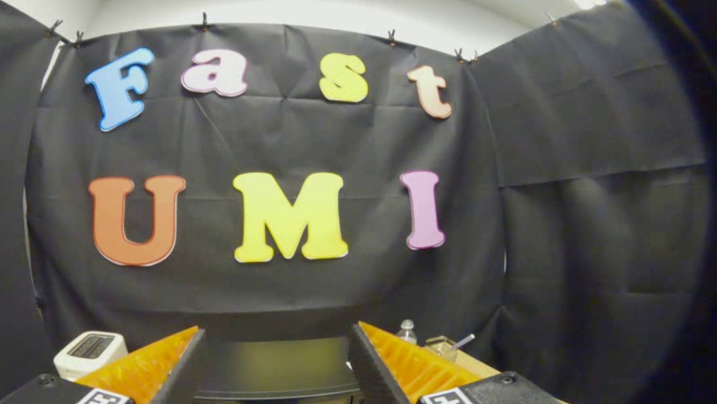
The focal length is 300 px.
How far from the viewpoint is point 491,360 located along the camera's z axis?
1075 millimetres

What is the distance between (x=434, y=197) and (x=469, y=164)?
272 millimetres

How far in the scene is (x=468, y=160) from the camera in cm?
116.7

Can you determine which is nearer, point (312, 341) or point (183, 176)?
point (312, 341)

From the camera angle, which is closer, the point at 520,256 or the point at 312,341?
the point at 312,341

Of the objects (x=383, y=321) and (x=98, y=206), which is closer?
(x=98, y=206)

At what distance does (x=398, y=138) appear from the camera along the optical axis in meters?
1.053

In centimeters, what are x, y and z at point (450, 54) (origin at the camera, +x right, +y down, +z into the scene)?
(52.0, -84.4, 128.6)

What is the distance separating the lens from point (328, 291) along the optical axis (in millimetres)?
833

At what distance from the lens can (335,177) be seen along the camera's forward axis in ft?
3.100

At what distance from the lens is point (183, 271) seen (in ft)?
2.246

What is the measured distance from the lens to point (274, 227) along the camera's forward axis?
2.711 ft

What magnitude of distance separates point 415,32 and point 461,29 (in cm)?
42.7

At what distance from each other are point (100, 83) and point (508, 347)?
1.977 m

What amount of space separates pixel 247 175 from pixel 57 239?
64.5 centimetres

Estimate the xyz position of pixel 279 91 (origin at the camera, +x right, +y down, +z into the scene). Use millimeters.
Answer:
(-246, -433, 918)

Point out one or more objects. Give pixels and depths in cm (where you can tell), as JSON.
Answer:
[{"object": "white toaster", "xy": [90, 352], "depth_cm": 32.8}, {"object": "small bottle", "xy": [407, 331], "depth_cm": 62.3}, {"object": "wire basket", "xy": [444, 346]}]

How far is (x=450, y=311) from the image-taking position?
101.9cm
